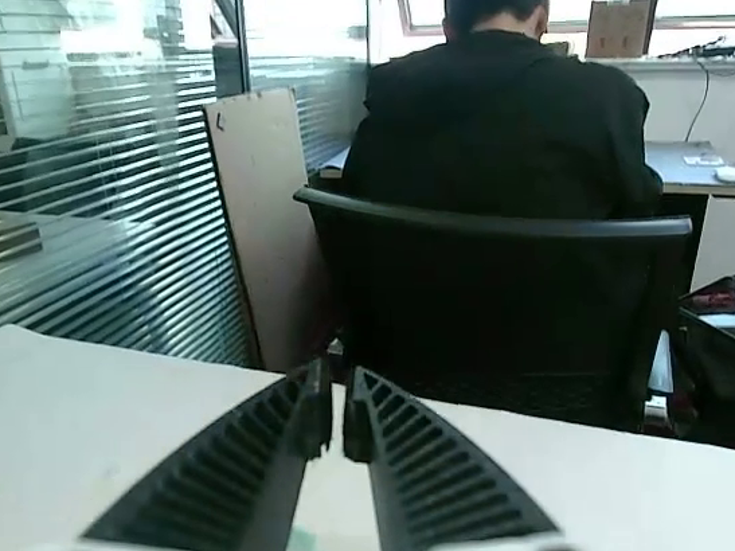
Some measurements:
**Distance between the spot at (208,309) and the black office chair at (499,300) please
Use a full sentence.**
distance from the spot at (208,309) to the black office chair at (499,300) is roughly 74.5 centimetres

**For this image, is the spot at (199,247) less than 77 centimetres away from the camera?**
No

**How far is the spot at (555,450) to the spot at (199,247)? Use a full sentence.**
The Euclidean distance from the spot at (555,450) to the spot at (199,247) measures 96.3 centimetres.

**camera distance: the black office chair at (499,300) less than the spot at (155,20)?**
Yes

**distance from camera to the spot at (651,66)? Use a full sentence.**
The z-distance from the camera to the spot at (651,66) is 208.1 centimetres.

**Tell me the distance between the camera and the spot at (208,309). Use a full sentence.**
In camera coordinates, the spot at (208,309) has a depth of 137.6 centimetres.

**Quick one: depth of the spot at (555,450)? Use a full sentence.**
By my estimate, the spot at (555,450) is 56.0 centimetres from the camera.

**Using depth, how far is the spot at (352,484) from the spot at (651,66)? Use a full sentence.**
The Euclidean distance from the spot at (352,484) to the spot at (651,66) measures 204.3 centimetres.

